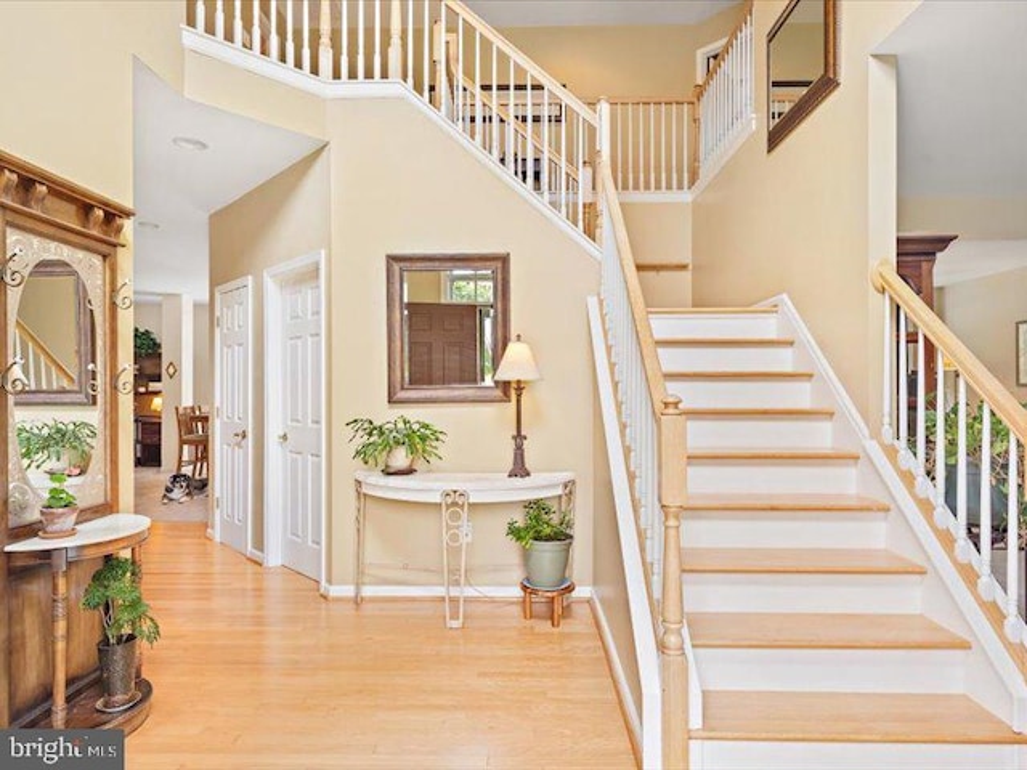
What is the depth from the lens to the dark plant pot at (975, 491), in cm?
230.5
